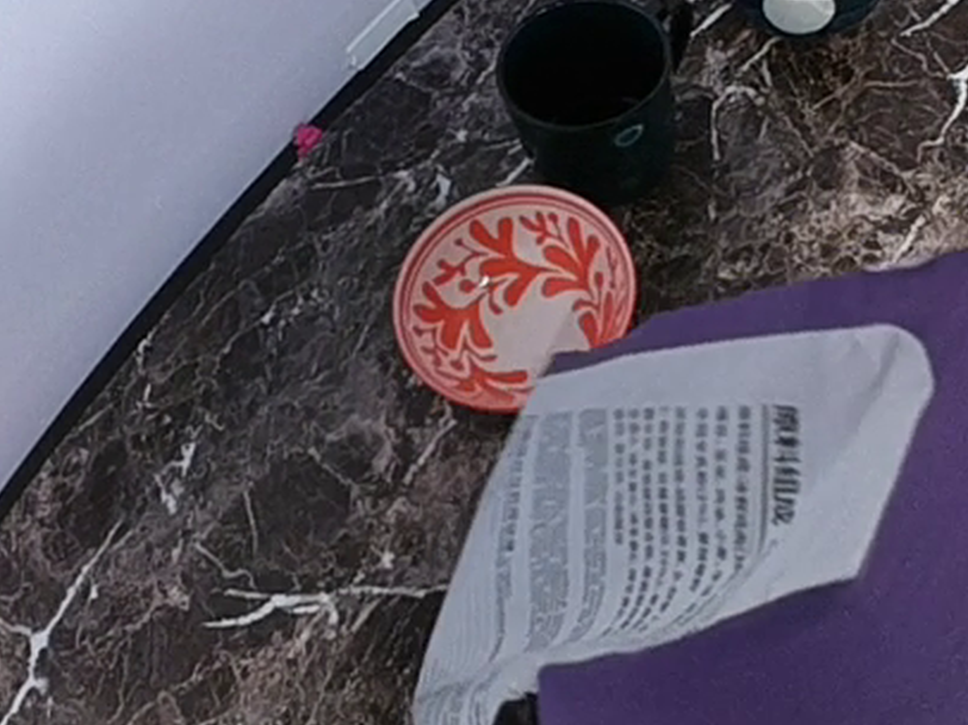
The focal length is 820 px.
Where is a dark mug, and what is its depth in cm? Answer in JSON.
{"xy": [585, 70], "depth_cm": 44.2}
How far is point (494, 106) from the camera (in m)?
0.499
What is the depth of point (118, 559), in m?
0.422
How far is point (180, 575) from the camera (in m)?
0.410
